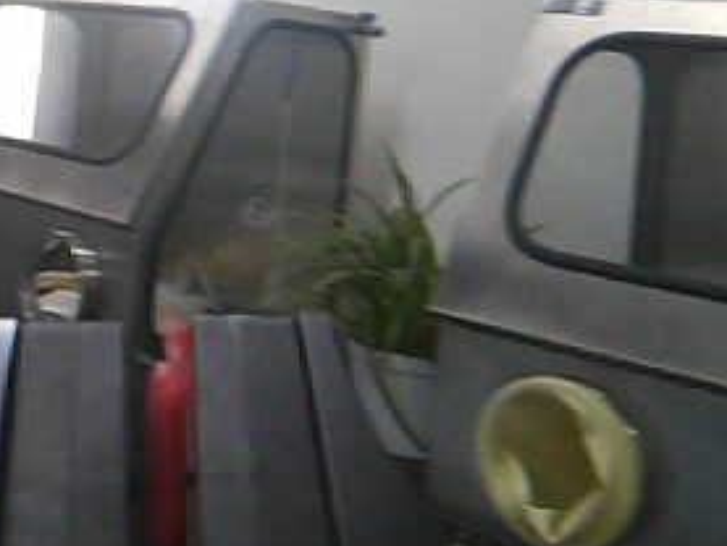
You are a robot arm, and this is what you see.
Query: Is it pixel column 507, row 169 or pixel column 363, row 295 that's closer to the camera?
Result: pixel column 507, row 169
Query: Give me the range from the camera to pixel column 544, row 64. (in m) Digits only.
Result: 1.31
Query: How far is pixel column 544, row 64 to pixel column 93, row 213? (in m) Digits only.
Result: 0.65
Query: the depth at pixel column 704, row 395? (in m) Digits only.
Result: 1.15
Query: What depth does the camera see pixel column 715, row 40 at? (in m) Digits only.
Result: 1.22
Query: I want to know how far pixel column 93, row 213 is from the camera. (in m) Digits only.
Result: 1.67
